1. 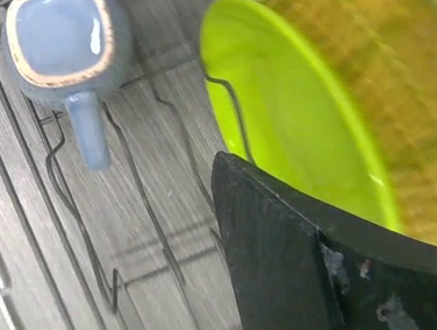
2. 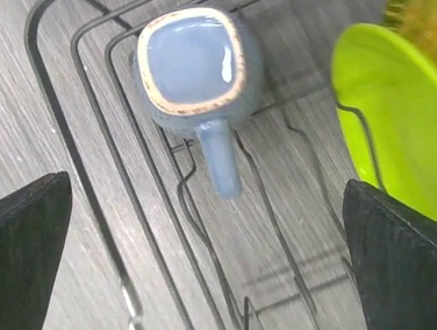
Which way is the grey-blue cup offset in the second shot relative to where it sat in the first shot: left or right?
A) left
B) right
B
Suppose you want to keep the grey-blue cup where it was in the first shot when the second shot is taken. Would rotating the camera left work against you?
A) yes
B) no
A
